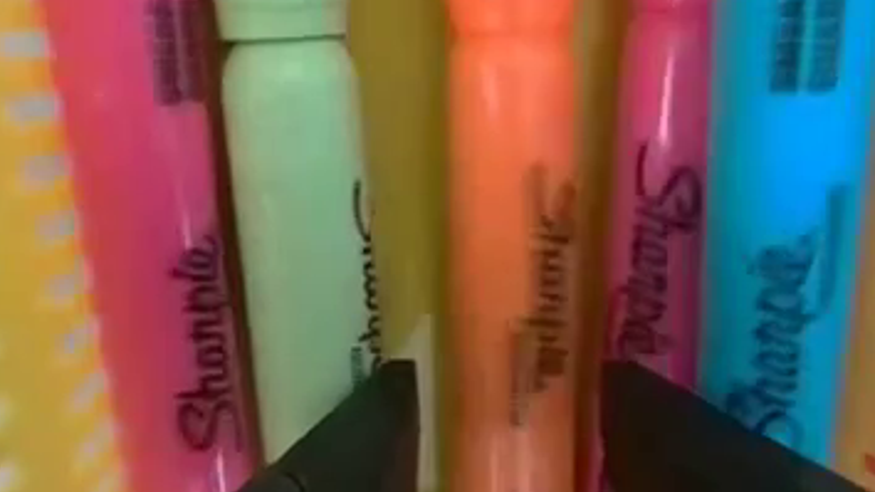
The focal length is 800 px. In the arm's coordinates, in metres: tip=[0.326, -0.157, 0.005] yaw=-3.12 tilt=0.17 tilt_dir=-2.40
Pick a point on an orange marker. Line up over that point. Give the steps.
Orange marker: pixel (510, 223)
Spot straight below the gripper: (509, 385)
Error right in the picture ≈ -0.002 m
Error up in the picture ≈ 0.025 m
Picture right, in the arm's axes = (cos(yaw), sin(yaw)) = (cos(-3.12), sin(-3.12)) = (-1.000, -0.022)
Picture up, in the arm's axes = (-sin(yaw), cos(yaw)) = (0.022, -1.000)
Move = error right × picture right + error up × picture up = -0.002 × (-1.000, -0.022) + 0.025 × (0.022, -1.000) = (0.003, -0.025) m
New position = tip + move = (0.326, -0.157) + (0.003, -0.025) = (0.329, -0.182) m
Length of the move = √(0.003² + (-0.025)²) = 0.025 m
Lined up already (within 0.02 m)? 0.025 ≥ 0.02, so no
